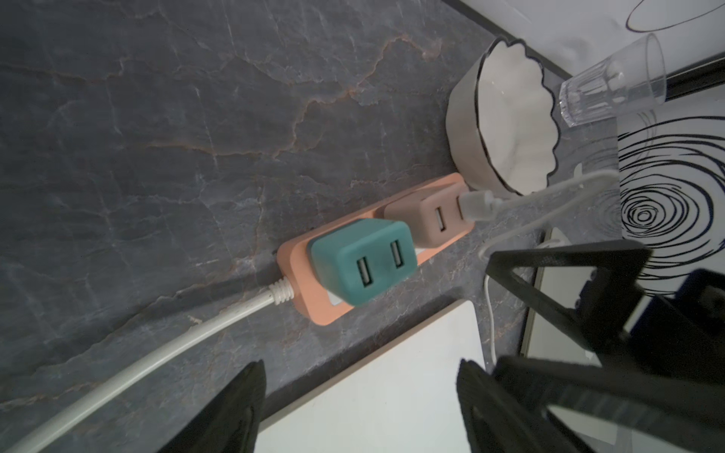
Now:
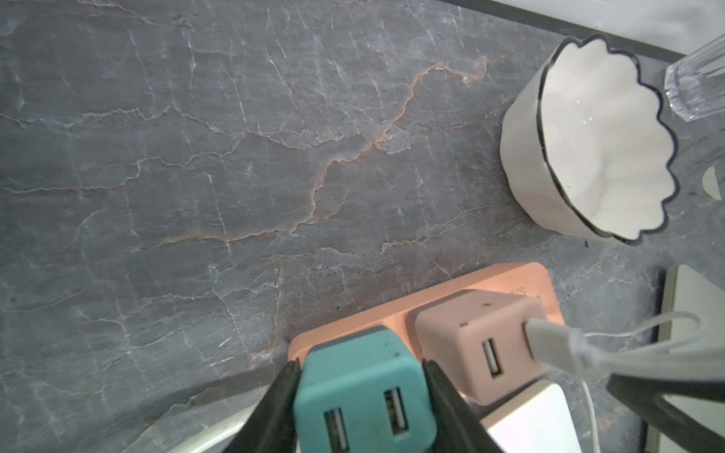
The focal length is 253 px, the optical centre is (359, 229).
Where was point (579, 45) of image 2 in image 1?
[507, 45]
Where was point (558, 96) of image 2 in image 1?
[490, 85]
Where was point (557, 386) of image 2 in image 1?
[470, 303]
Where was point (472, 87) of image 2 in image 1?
[429, 62]
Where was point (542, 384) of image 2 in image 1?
[459, 302]
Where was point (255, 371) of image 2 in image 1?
[238, 273]
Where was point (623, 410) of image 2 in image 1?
[509, 326]
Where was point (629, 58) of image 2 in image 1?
[537, 63]
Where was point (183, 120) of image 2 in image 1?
[170, 28]
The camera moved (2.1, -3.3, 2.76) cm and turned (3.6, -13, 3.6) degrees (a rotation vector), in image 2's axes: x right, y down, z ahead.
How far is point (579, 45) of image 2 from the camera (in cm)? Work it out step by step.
Same point in image 1: (507, 45)
Lens distortion: small, but non-square pixels can throw off triangulation
Estimated depth ≈ 17.9 cm
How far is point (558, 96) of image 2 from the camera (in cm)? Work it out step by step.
Same point in image 1: (490, 85)
Lens distortion: small, but non-square pixels can throw off triangulation
Estimated depth ≈ 21.3 cm
